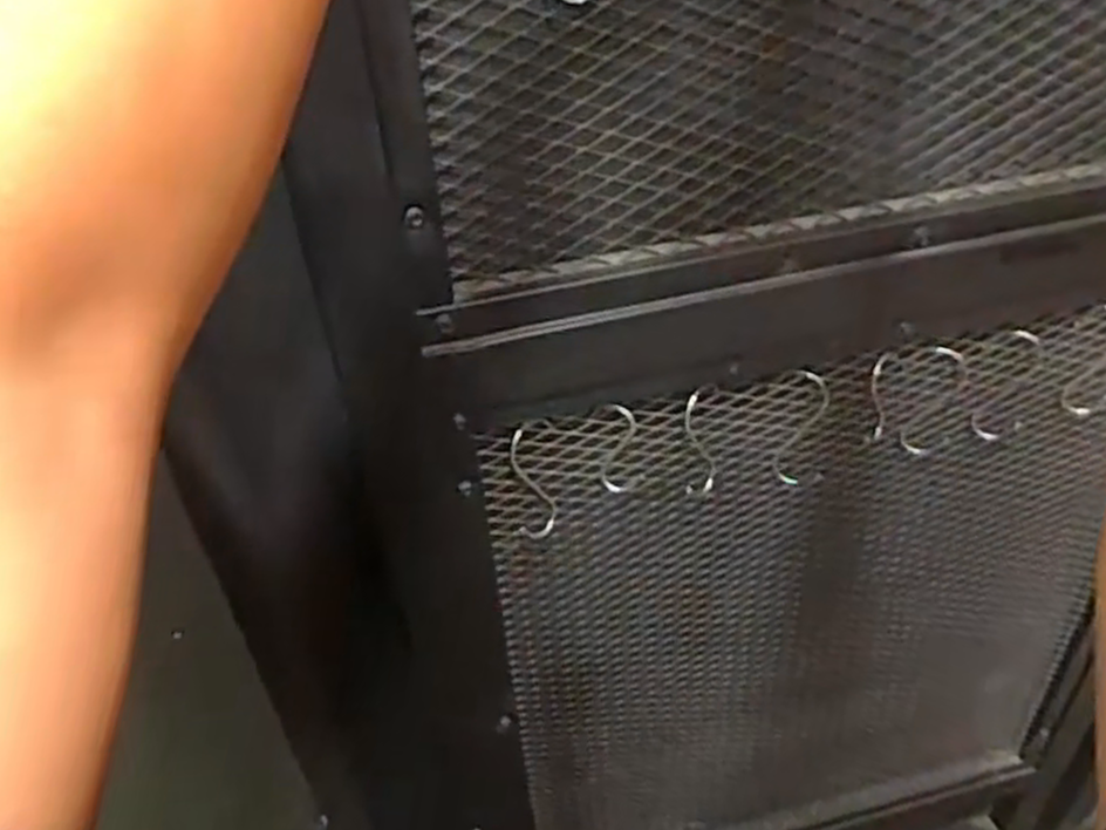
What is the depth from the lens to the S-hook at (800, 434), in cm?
84.8
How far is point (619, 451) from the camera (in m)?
0.79
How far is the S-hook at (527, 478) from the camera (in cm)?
79.8
